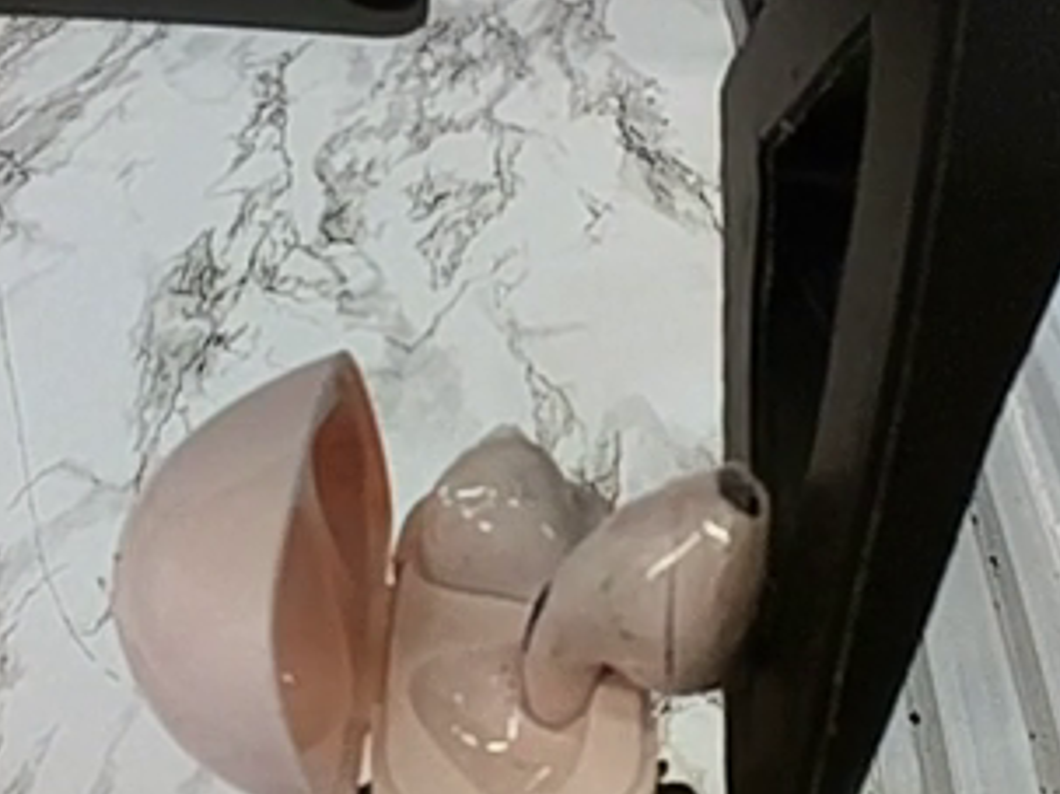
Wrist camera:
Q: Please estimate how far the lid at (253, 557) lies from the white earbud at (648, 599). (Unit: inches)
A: 1.0 inches
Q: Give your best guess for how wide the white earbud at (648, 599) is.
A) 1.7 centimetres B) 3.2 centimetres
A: A
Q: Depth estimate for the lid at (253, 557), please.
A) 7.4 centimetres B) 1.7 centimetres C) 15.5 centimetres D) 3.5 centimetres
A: A
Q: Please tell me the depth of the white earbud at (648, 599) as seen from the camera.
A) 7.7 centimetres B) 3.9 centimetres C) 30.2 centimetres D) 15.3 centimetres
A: A
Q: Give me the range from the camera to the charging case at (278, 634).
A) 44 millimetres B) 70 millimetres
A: B
